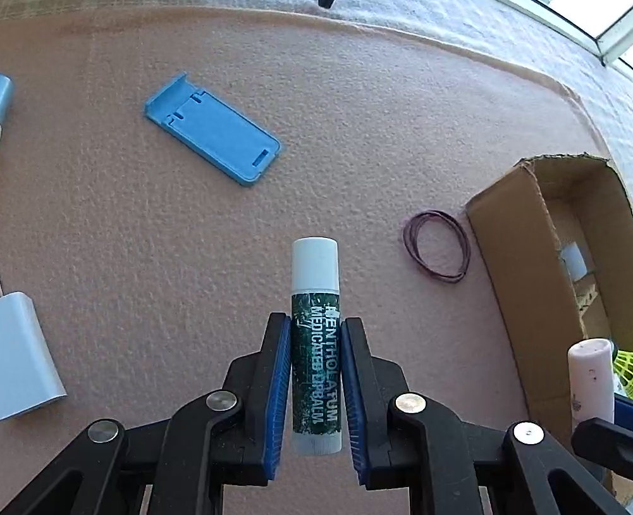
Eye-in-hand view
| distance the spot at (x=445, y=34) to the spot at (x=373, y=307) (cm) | 32 |
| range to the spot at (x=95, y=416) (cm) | 14 |
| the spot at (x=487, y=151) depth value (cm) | 30 |
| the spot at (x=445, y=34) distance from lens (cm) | 35 |
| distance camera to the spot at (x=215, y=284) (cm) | 18 |
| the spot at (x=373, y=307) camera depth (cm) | 21 |
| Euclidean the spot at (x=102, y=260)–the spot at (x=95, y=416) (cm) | 7 |
